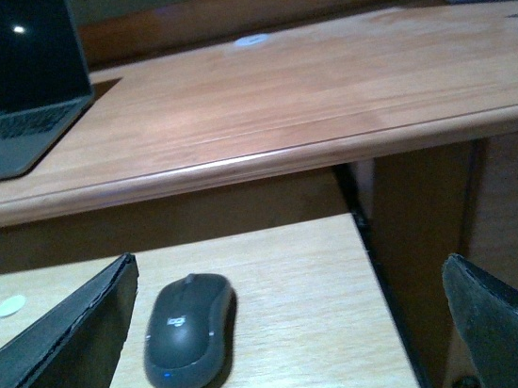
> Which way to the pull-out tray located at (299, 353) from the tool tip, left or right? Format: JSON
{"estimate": "right"}
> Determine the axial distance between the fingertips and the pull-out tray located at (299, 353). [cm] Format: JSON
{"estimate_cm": 7.9}
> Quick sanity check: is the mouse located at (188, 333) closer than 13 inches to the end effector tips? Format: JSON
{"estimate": true}
